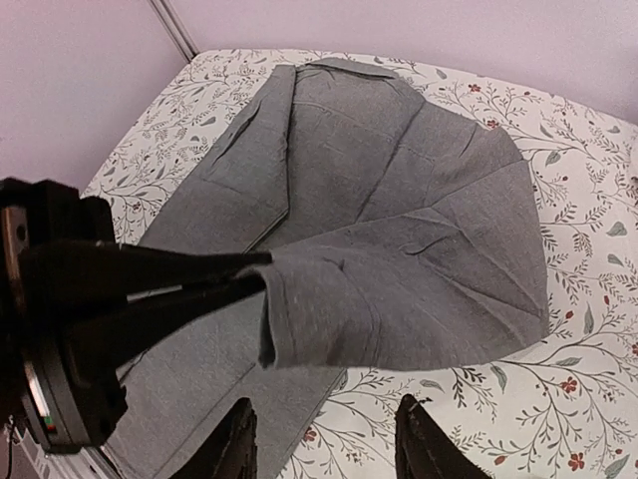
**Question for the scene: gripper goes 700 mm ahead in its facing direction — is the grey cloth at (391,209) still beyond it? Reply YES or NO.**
NO.

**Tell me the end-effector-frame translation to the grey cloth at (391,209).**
76 mm right, 39 mm down, 279 mm forward.

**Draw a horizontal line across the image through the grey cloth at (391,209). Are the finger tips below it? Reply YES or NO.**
YES.

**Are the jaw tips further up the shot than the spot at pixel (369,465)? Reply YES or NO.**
YES.

